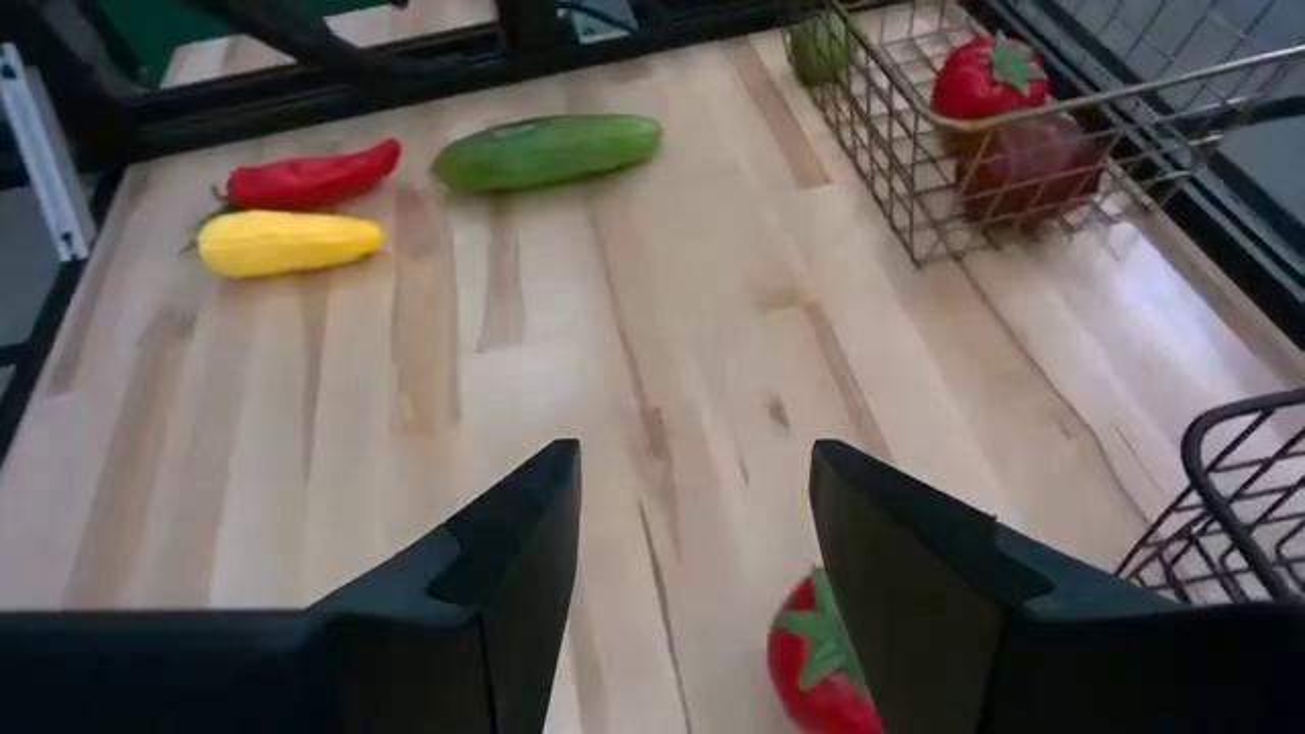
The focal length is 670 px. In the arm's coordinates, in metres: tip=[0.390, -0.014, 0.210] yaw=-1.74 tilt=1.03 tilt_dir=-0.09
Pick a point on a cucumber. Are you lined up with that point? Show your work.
Cucumber: pixel (547, 151)
Going straight down, the gripper lands at: (738, 720)
Error right in the picture ~ -0.103 m
Error up in the picture ~ 0.344 m
Picture right, in the arm's axes = (cos(yaw), sin(yaw)) = (cos(-1.74), sin(-1.74)) = (-0.168, -0.986)
Picture up, in the arm's axes = (-sin(yaw), cos(yaw)) = (0.986, -0.168)
Move = error right * picture right + error up * picture up = -0.103 * (-0.168, -0.986) + 0.344 * (0.986, -0.168) = (0.356, 0.044) m
New position = tip + move = (0.390, -0.014) + (0.356, 0.044) = (0.746, 0.030) m
Length of the move = sqrt(0.356**2 + 0.044**2) = 0.359 m
Lined up (within 0.02 m)? 0.359 >= 0.02, so no
